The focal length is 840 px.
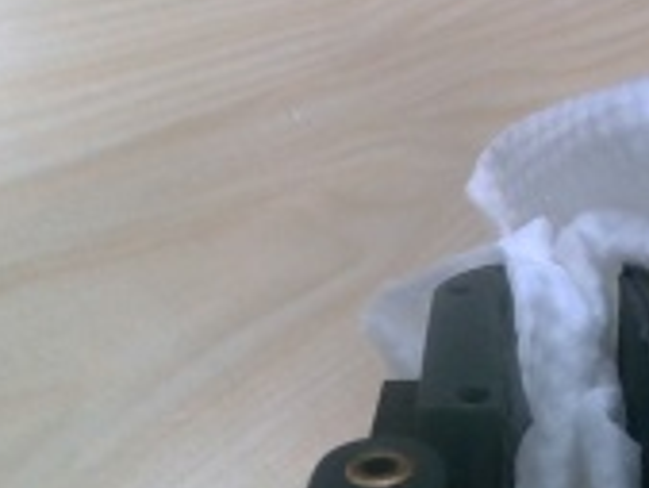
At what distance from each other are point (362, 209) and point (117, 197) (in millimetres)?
60

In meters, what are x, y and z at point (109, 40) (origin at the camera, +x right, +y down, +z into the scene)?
(-0.056, -0.055, 0.243)

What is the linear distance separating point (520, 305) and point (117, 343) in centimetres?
10.6

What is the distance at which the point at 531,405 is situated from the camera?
0.302 ft

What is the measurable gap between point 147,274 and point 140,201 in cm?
2.2

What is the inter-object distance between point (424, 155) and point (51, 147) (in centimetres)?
9.7

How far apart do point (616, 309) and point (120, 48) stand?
18.2cm

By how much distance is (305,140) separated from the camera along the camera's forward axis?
235 millimetres

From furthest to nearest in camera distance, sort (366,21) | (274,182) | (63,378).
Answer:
(366,21)
(274,182)
(63,378)

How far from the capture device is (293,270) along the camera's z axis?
203 millimetres

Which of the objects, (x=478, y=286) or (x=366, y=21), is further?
(x=366, y=21)

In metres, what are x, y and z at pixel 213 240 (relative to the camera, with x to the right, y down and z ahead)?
(-0.025, -0.001, 0.205)

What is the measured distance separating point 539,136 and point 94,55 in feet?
0.535

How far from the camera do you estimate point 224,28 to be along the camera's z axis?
25.9cm

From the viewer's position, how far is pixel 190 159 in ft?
0.724

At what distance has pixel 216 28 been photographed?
0.258 m

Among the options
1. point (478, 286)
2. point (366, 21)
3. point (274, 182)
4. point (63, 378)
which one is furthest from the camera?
point (366, 21)

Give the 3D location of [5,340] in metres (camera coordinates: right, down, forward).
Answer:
(-0.061, 0.019, 0.176)

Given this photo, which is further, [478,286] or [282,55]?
[282,55]

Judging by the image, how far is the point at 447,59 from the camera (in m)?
0.279

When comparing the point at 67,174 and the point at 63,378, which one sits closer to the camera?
the point at 63,378

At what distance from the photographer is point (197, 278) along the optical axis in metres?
0.196

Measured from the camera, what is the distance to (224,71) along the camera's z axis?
0.809ft
